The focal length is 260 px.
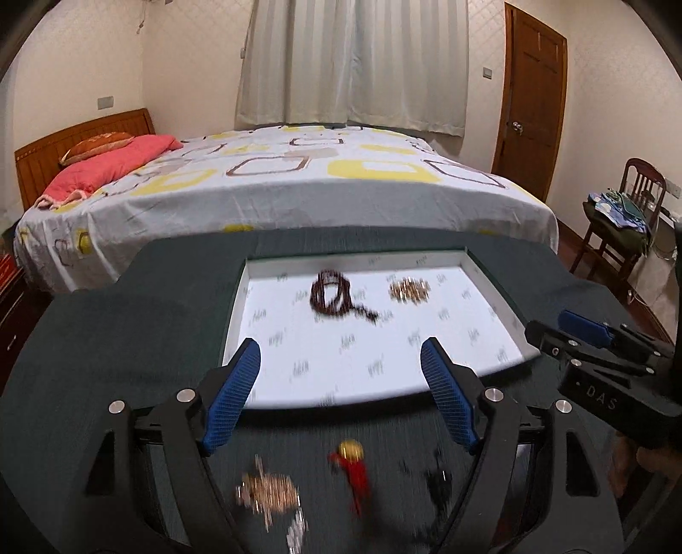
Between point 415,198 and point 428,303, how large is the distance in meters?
0.280

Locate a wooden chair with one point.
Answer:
[616,234]

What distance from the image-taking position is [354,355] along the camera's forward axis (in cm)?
25.3

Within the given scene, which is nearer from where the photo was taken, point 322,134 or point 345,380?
point 345,380

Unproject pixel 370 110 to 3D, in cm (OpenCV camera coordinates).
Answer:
(19.6, -111.2, 151.6)

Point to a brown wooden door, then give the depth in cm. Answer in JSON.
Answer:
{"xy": [533, 107], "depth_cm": 143.2}

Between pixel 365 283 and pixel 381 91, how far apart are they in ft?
5.451

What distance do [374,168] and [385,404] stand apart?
1.727 ft

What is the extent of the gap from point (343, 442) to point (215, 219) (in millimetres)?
496

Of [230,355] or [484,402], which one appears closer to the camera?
[484,402]

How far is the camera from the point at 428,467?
0.160 metres

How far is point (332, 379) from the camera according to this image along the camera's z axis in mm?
230

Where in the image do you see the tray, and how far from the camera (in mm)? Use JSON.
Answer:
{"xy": [495, 294], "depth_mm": 303}

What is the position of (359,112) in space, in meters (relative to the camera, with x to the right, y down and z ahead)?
(0.123, -1.104, 1.542)

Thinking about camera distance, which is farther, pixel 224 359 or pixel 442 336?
pixel 442 336

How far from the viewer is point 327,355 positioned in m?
0.253

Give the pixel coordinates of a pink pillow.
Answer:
[111,166]

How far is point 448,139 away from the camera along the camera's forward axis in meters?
1.694

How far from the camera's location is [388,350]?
10.16 inches

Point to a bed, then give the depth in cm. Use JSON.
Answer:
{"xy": [299, 192], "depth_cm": 50.6}

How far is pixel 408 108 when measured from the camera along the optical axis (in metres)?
1.491

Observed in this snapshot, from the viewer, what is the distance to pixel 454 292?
1.095 ft
